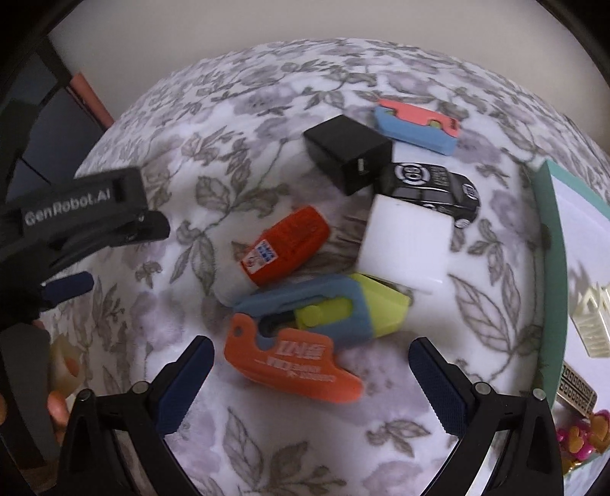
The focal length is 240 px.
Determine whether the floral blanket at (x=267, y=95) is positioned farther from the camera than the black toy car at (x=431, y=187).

Yes.

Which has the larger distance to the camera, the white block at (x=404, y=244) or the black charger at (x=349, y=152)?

The black charger.

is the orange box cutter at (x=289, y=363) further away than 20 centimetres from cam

No.

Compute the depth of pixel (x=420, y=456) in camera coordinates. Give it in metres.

0.088 metres.

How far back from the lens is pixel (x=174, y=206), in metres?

0.181 metres.

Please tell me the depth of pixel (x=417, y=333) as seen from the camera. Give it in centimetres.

11.4 centimetres.

